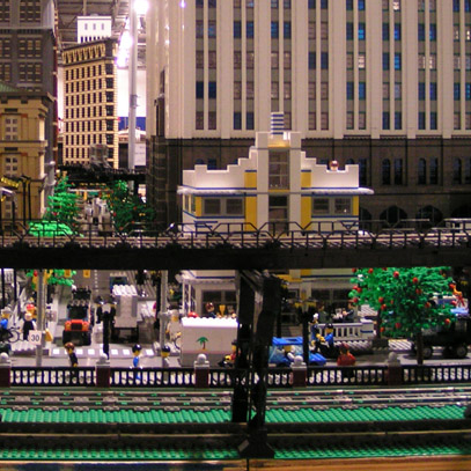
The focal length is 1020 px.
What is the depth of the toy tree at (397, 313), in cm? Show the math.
Edges: (351, 291), (454, 291)
Real size ≈ 12.7 cm
Apparent size = 454 - 351 = 103 px
Depth = focal length × real size / apparent size = 1020 × 12.7 / 103 = 125.8 cm
